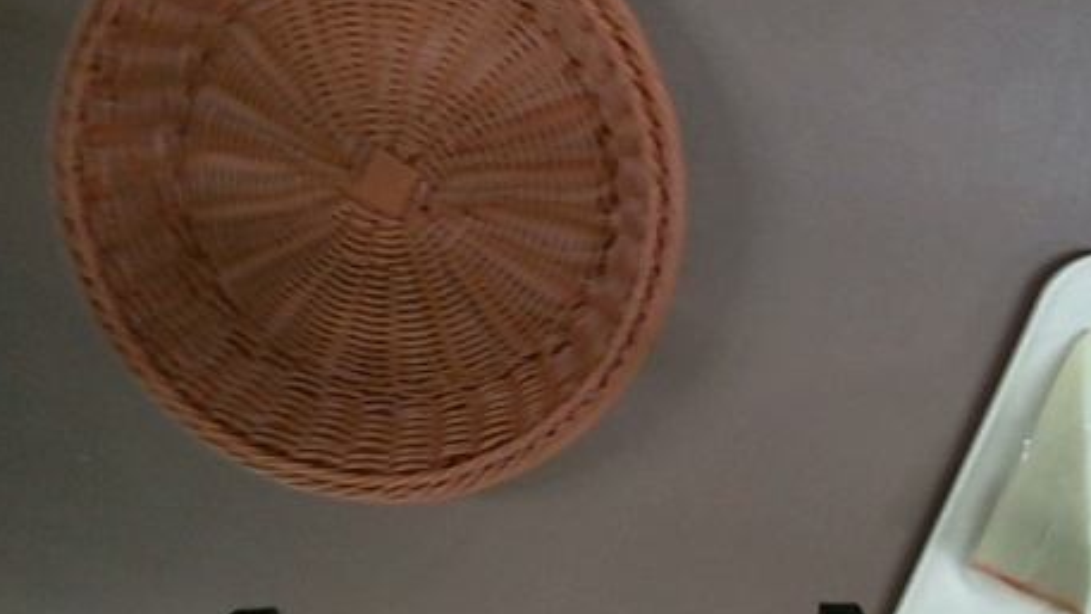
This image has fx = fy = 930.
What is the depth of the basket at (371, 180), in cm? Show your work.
Actual size ≈ 28.8 cm
Opposite edges: (58, 179), (681, 179)
Size in the image = 681 - 58 = 623 px
Distance = focal length × actual size / size in the image = 930 × 28.8 / 623 = 43.0 cm
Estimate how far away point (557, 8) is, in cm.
41.9
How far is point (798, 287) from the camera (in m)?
0.472
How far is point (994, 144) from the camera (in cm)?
45.6
